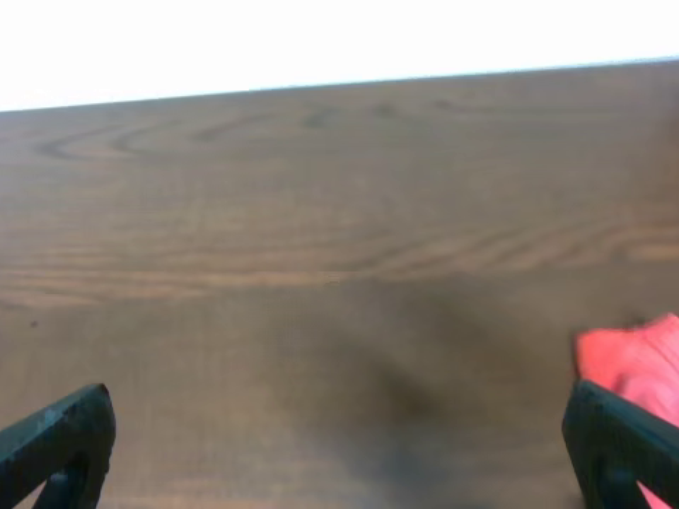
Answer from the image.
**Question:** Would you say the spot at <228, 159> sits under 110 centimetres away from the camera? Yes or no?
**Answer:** yes

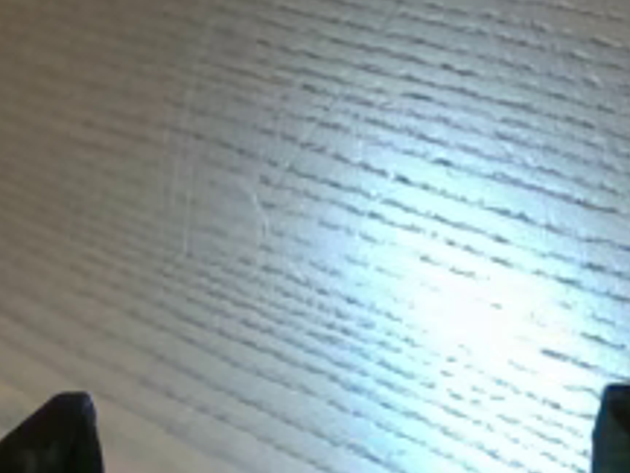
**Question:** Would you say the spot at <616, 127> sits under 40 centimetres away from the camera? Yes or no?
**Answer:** yes

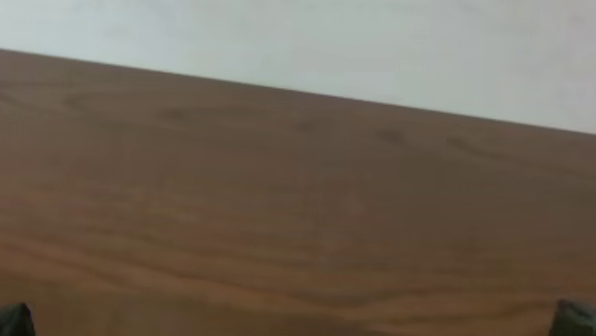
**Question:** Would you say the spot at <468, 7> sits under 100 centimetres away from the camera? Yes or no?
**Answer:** yes

